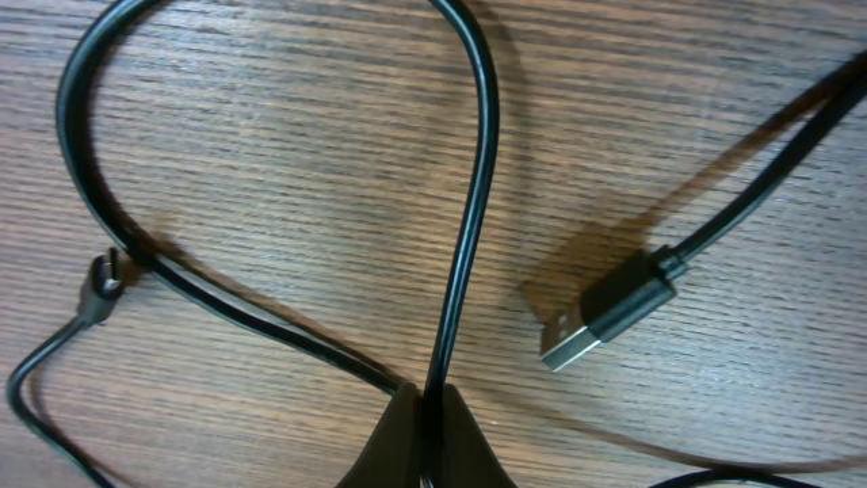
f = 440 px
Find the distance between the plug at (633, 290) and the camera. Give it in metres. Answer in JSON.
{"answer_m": 0.084}
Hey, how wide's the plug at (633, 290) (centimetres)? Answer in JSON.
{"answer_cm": 1.1}
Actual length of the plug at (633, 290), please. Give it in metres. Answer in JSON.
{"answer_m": 0.035}
